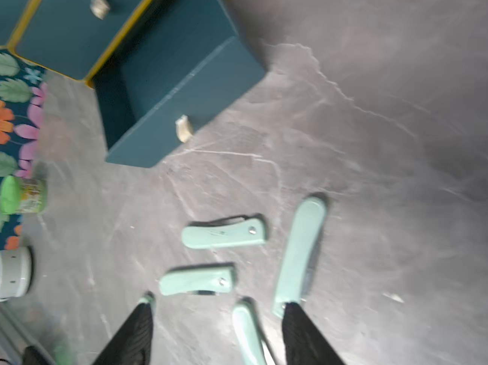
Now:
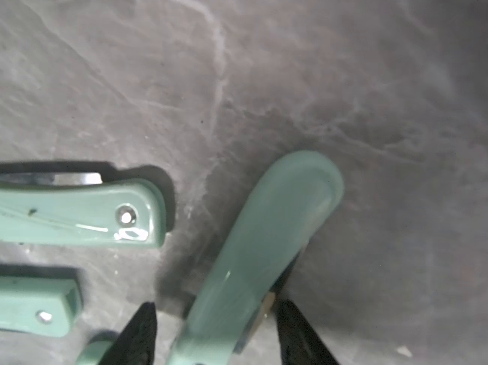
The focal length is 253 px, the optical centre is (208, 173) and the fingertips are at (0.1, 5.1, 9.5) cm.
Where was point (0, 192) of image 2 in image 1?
[213, 227]
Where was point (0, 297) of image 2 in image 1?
[206, 272]
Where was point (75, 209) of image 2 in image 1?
[235, 229]
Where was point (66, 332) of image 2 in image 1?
[230, 290]
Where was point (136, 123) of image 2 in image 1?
[254, 199]
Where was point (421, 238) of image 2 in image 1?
[374, 228]
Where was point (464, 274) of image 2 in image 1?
[404, 244]
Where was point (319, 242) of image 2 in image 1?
[330, 236]
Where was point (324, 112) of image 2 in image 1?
[316, 183]
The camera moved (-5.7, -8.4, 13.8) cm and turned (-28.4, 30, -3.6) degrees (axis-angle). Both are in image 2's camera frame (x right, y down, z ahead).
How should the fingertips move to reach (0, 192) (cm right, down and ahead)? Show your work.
Same point in image 1: (213, 227)
Lens distortion: small, but non-square pixels can throw off triangulation
Depth by eye ≈ 8.6 cm
Right of the camera = (x − centre x) × depth ÷ focal length = (0 − 208) × 8.6 ÷ 253 = -7.1 cm
Down from the camera = (y − centre y) × depth ÷ focal length = (192 − 173) × 8.6 ÷ 253 = 0.6 cm
From the fingertips = (right, down, depth) − fingertips = (-7.1, 0.6, 8.6) − (0.1, 5.1, 9.5) = (-7.2, -4.5, -0.9) cm
Would closing now pinch that exact spot? no
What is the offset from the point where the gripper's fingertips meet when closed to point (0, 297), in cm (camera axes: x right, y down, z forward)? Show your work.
Same point in image 1: (206, 272)
Lens distortion: small
Without the rotation = (206, 272) rotated by (28.4, -30, 3.6) degrees = (59, 139)
Disparity in y = 139 − 297 = -158 px
Pixels from centre = 139 − 173 = -34 px
Depth = (focal length × move down − pixels from centre × move ahead) ÷ disparity = (253 × (-8.4) − (-34) × 13.8) ÷ (-158) = (-2125.2 − (-469.2)) ÷ (-158) = -1656 ÷ (-158) = 10.5 cm
Right of the camera ≈ -8.7 cm
Down from the camera ≈ 4.8 cm
From the fingertips = (right, down, depth) − fingertips = (-8.7, 4.8, 10.5) − (0.1, 5.1, 9.5) = (-8.8, -0.3, 1.0) cm
Would closing now pinch that exact spot? no
